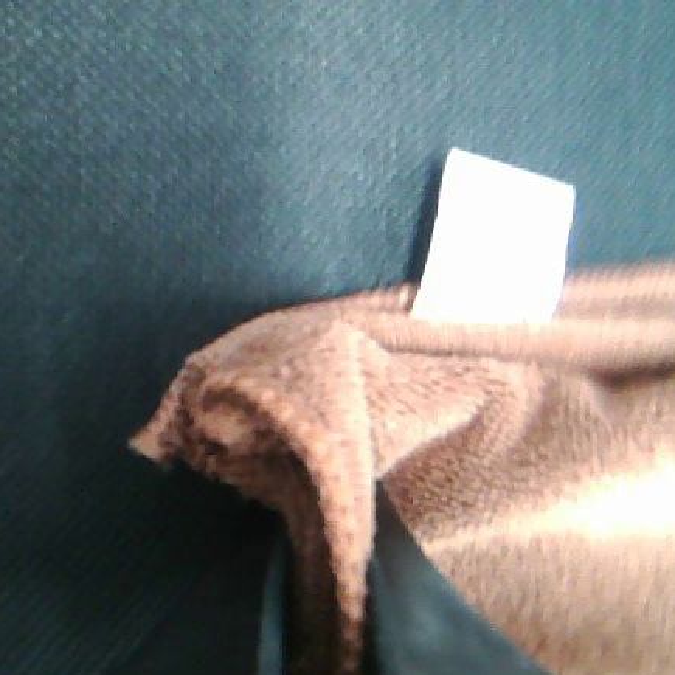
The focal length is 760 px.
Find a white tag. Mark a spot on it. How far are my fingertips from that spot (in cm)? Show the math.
Where the fingertips would meet: pixel (313, 539), depth ≈ 12.1 cm
White tag: pixel (492, 238), depth ≈ 12.7 cm
Forward = object depth - fingertip depth = 12.7 - 12.1 = 0.6 cm
Right of the fingertips ≈ 3.0 cm
Down from the fingertips ≈ -4.8 cm
Straight-line distance = √(forward² + right² + down²) = √(0.6² + 3.0² + (-4.8)²) = 5.7 cm
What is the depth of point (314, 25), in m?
0.125
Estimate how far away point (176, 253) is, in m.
0.113
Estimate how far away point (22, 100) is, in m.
0.109
